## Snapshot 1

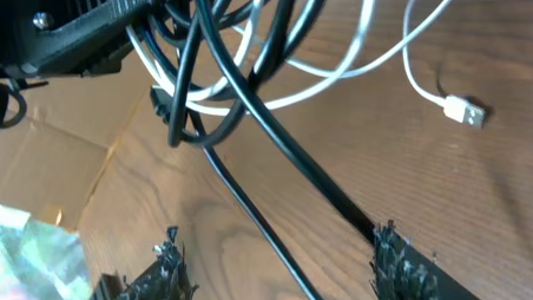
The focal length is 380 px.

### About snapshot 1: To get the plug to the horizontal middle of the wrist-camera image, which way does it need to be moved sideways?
Left.

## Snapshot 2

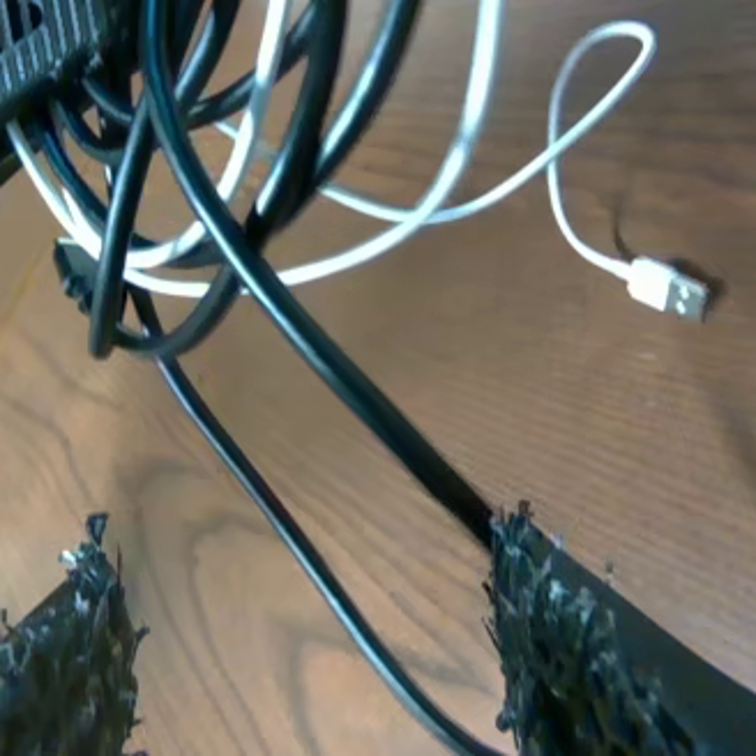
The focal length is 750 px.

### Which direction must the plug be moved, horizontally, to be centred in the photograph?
Left.

